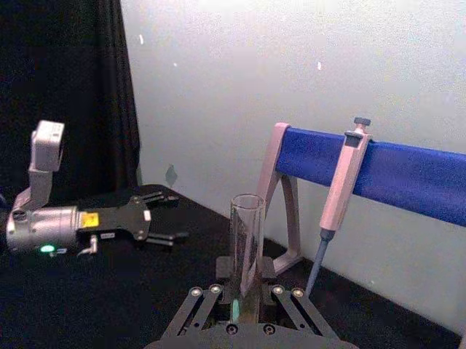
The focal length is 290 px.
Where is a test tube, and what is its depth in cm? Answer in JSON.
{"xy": [250, 216], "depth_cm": 12.9}
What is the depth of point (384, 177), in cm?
32.3
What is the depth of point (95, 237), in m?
0.387
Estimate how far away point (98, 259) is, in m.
0.545
